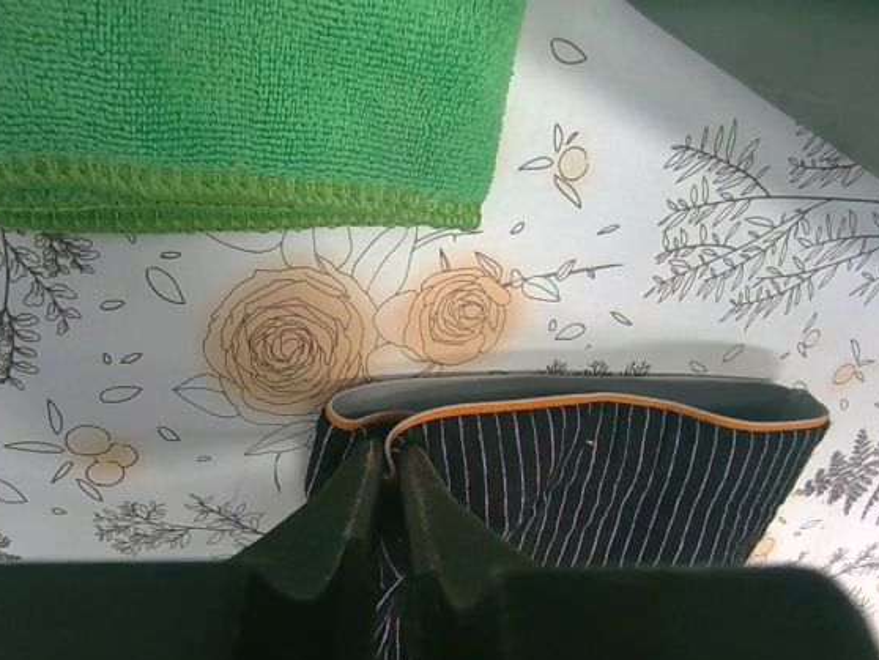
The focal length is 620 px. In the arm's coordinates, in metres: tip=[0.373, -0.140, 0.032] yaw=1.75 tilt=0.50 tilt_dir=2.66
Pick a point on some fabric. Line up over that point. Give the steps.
Fabric: pixel (109, 114)
Going straight down, the gripper lands at: (390, 458)
Error right in the picture ≈ -0.047 m
Error up in the picture ≈ 0.079 m
Picture right, in the arm's axes = (cos(yaw), sin(yaw)) = (cos(1.75), sin(1.75)) = (-0.178, 0.984)
Picture up, in the arm's axes = (-sin(yaw), cos(yaw)) = (-0.984, -0.178)
Move = error right * picture right + error up * picture up = -0.047 * (-0.178, 0.984) + 0.079 * (-0.984, -0.178) = (-0.069, -0.060) m
Target = tip + move = (0.373, -0.140) + (-0.069, -0.060) = (0.304, -0.200) m
Distance to move = sqrt((-0.069)^2 + (-0.060)^2) = 0.091 m
Lined up before the move (within 0.02 m)? 0.091 >= 0.02, so no
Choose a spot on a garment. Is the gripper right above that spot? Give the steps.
Garment: pixel (591, 471)
Going straight down, the gripper lands at: (390, 458)
Error right in the picture ≈ 0.061 m
Error up in the picture ≈ -0.017 m
Picture right, in the arm's axes = (cos(yaw), sin(yaw)) = (cos(1.75), sin(1.75)) = (-0.178, 0.984)
Picture up, in the arm's axes = (-sin(yaw), cos(yaw)) = (-0.984, -0.178)
Move = error right * picture right + error up * picture up = 0.061 * (-0.178, 0.984) + (-0.017) * (-0.984, -0.178) = (0.006, 0.063) m
Target = tip + move = (0.373, -0.140) + (0.006, 0.063) = (0.379, -0.077) m
Distance to move = sqrt(0.006^2 + 0.063^2) = 0.063 m
Lined up (within 0.02 m)? 0.063 >= 0.02, so no
